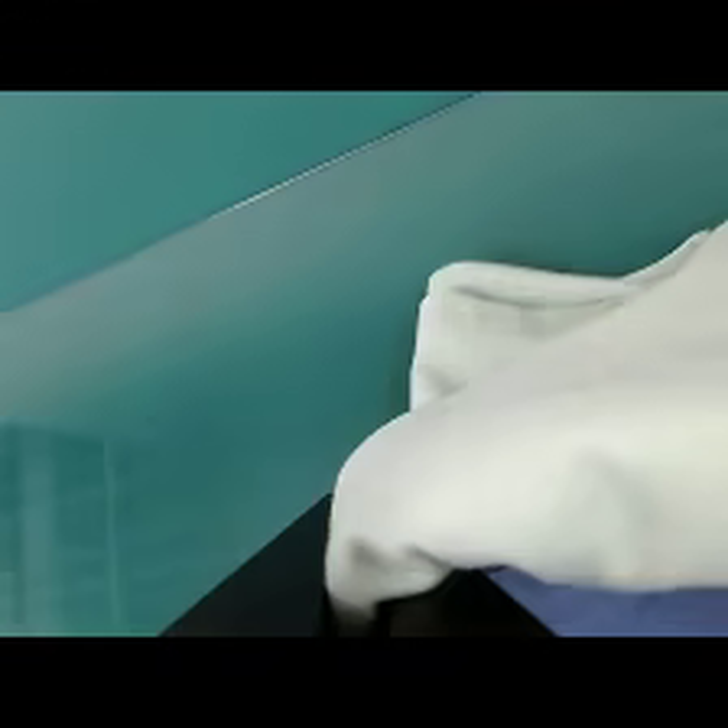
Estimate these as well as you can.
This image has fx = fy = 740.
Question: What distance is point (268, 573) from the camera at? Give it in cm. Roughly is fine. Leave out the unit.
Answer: 12

